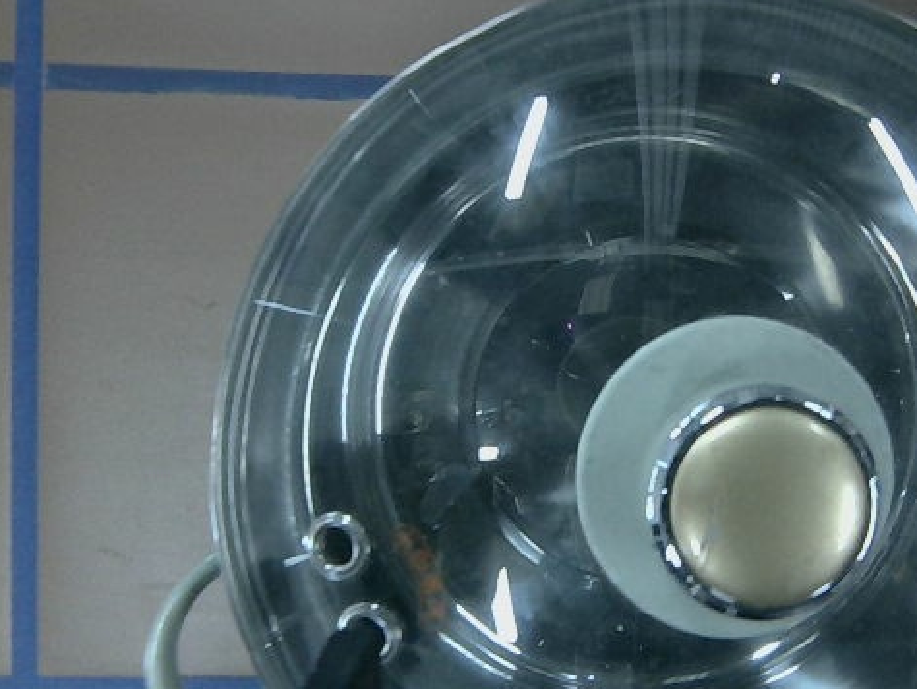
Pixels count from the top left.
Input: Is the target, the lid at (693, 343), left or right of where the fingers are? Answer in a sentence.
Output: Horizontally, the lid at (693, 343) is offset from the gripper to the right.
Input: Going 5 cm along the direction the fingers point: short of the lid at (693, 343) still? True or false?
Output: False
